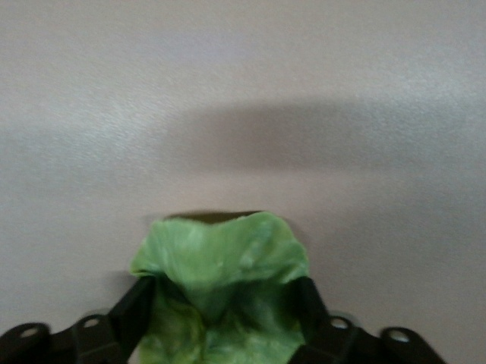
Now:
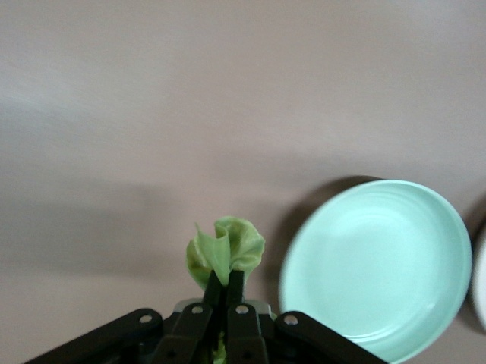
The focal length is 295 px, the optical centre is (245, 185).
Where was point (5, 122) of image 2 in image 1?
[338, 75]
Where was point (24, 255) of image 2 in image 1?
[376, 302]
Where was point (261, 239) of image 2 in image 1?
moved
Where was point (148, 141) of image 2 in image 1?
out of view
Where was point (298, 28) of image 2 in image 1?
out of view
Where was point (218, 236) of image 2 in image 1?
moved
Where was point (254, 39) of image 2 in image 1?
out of view
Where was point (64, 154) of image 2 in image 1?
[436, 115]
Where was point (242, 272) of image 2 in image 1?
on the gripper
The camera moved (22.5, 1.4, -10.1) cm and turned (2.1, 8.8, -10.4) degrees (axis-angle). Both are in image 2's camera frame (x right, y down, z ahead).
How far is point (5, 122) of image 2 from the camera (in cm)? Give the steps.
Same point in image 1: (338, 75)
Lens distortion: small
Without the rotation = (338, 75) rotated by (-2.1, -8.8, 10.4) degrees = (306, 105)
Disparity in x = 306 - 5 = 301 px
Pixels from centre = 306 - 245 = 61 px
Depth = (focal length × move right - pixels from centre × move ahead) / disparity = (295 × 22.5 - 61 × (-10.1)) / 301 = (6637.5 - (-616.1)) / 301 = 7253.6 / 301 = 24.1 cm
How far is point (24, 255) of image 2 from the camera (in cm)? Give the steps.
Same point in image 1: (376, 302)
Lens distortion: small
Without the rotation = (376, 302) rotated by (-2.1, -8.8, 10.4) degrees = (304, 326)
Disparity in x = 304 - 24 = 280 px
Pixels from centre = 304 - 245 = 59 px
Depth = (focal length × move right - pixels from centre × move ahead) / disparity = (295 × 22.5 - 59 × (-10.1)) / 280 = (6637.5 - (-595.9)) / 280 = 7233.4 / 280 = 25.8 cm
